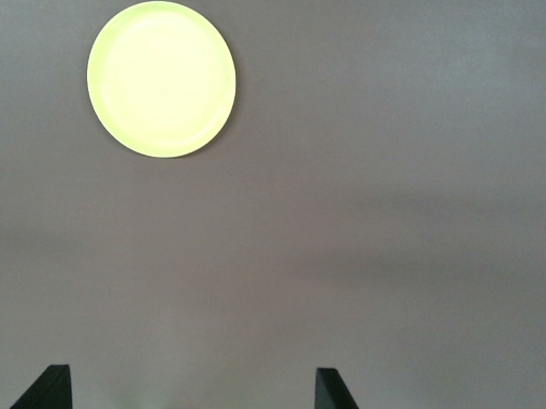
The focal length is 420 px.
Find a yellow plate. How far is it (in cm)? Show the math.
Pixel: (161, 78)
Edges: (93, 45), (229, 113)
Apparent size = √((229 − 93)² + (113 − 45)²) = 152 px
Physical size ≈ 18.5 cm
Depth = focal length × physical size ÷ apparent size = 420 × 18.5 ÷ 152 = 51.1 cm
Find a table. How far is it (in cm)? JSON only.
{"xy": [192, 381], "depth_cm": 68.0}
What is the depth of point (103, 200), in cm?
58.2
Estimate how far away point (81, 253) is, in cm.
61.0
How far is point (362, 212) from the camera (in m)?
0.58
